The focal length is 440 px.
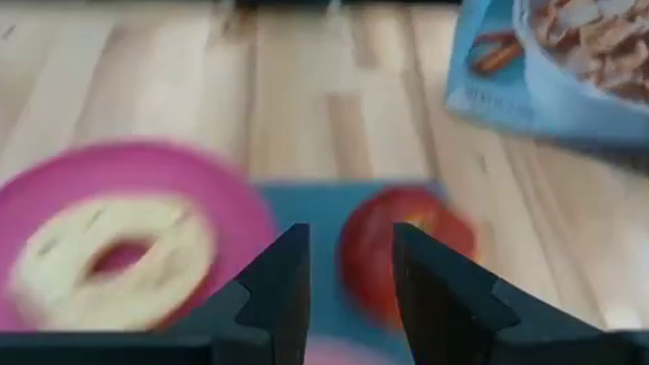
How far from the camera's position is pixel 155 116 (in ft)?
1.145

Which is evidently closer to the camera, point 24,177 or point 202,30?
point 24,177

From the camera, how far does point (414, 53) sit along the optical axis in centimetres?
41.8

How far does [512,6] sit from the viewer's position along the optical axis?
292 millimetres

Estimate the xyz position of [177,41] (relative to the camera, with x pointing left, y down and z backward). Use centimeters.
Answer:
(13.8, -13.3, -40.2)

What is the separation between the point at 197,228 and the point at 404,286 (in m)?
0.197

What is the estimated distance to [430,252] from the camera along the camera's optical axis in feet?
0.289

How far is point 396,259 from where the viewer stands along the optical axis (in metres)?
0.101

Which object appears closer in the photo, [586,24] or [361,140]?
[586,24]

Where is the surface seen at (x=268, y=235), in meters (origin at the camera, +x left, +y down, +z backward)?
(0.034, 0.032, -0.269)

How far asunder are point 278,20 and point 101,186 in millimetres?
241

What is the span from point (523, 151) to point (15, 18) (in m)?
0.478

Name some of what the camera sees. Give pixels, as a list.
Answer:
- apple (370, 248)

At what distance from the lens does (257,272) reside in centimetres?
7.7

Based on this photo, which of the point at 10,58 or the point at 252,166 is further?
the point at 10,58

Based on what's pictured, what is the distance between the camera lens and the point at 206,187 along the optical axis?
0.290 metres

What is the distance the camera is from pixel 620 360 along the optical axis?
39 mm

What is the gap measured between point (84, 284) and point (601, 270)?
33.0 cm
